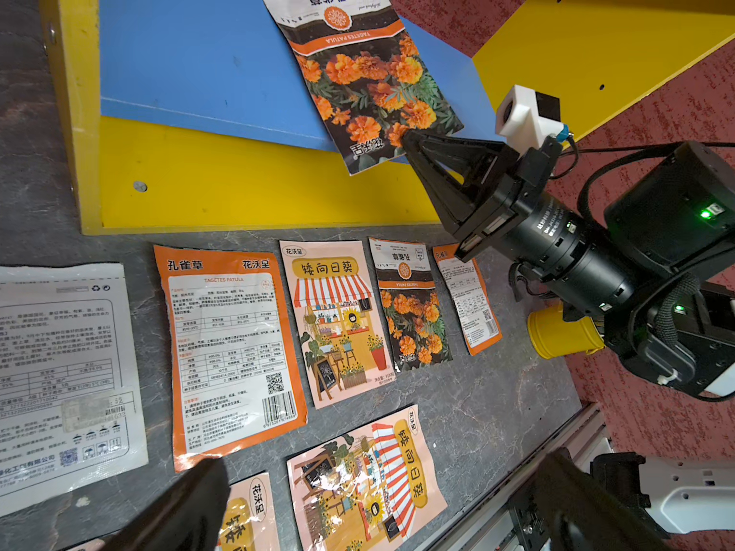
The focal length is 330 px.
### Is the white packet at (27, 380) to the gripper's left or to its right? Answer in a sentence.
Compared with the jaws, the white packet at (27, 380) is off to the left.

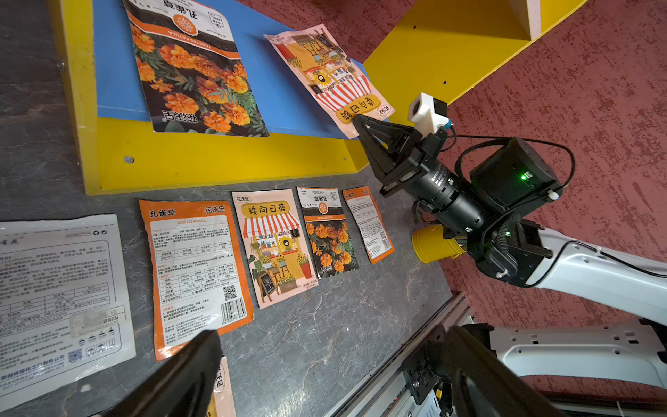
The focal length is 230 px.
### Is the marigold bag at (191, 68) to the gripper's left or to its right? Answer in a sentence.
Compared with the jaws, the marigold bag at (191, 68) is off to the left.

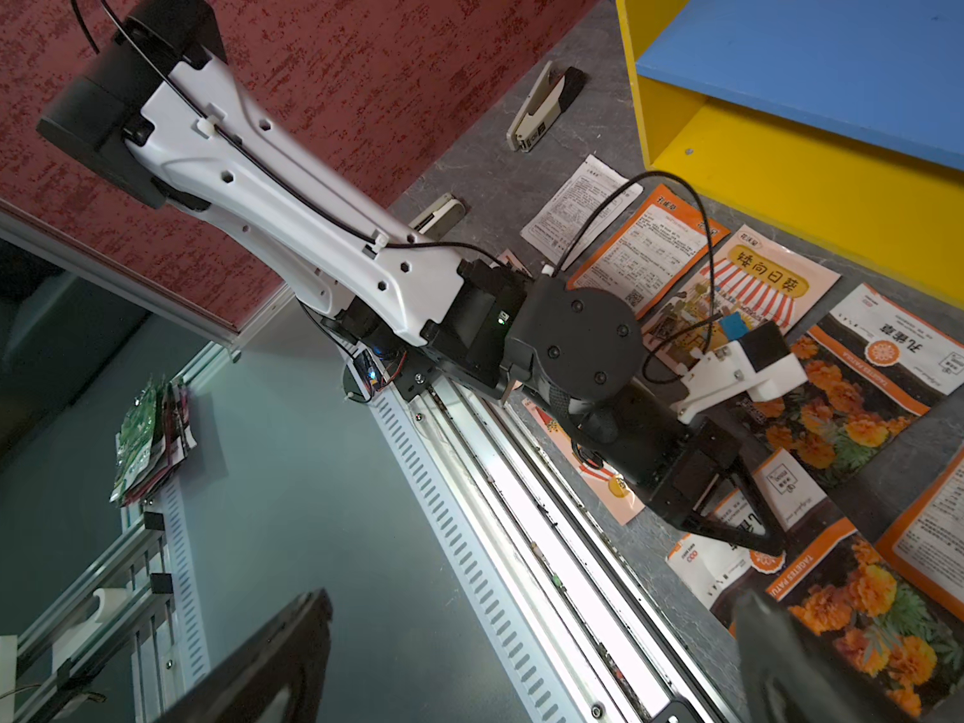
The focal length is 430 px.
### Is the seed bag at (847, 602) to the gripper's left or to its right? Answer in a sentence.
Compared with the jaws, the seed bag at (847, 602) is off to the right.

